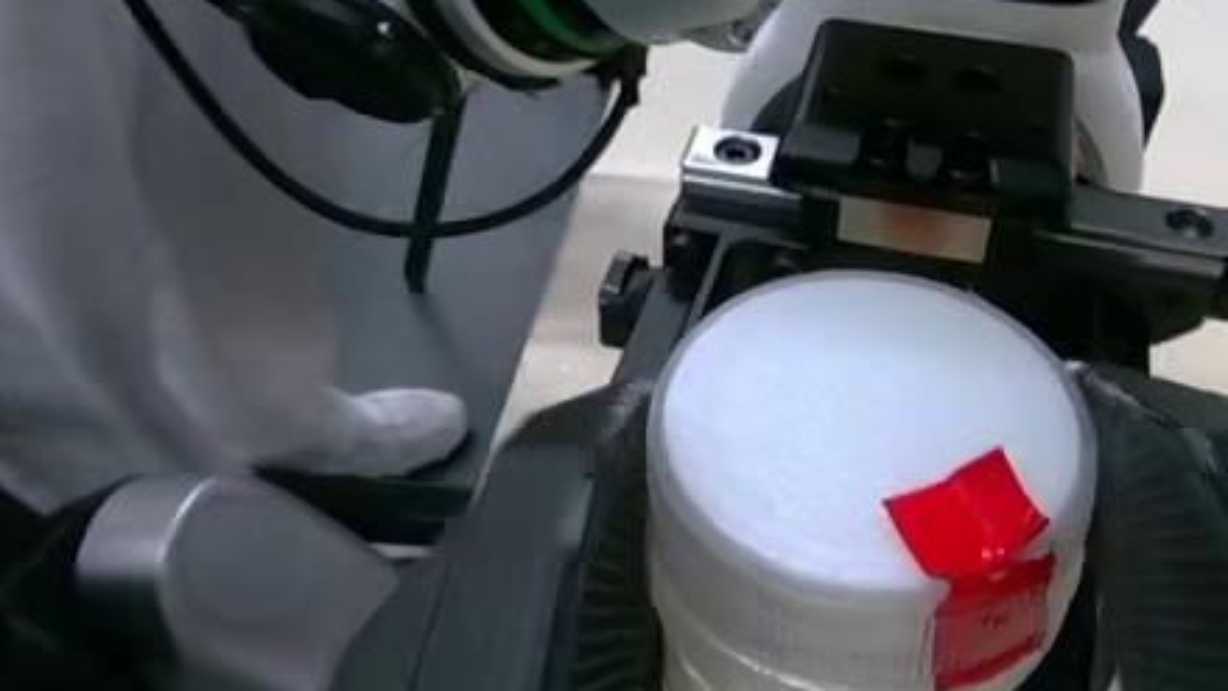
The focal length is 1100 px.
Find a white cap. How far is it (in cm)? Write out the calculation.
Position in the image: (829, 395)
Endpoints: (653, 493), (1092, 493)
Span in pixels = 1092 - 653 = 439 px
Real span ≈ 3.3 cm
Depth = focal length × real span / span in pixels = 1100 × 3.3 / 439 = 8.3 cm
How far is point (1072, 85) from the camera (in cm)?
13.8
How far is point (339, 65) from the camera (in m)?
0.29
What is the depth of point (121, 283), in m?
0.77
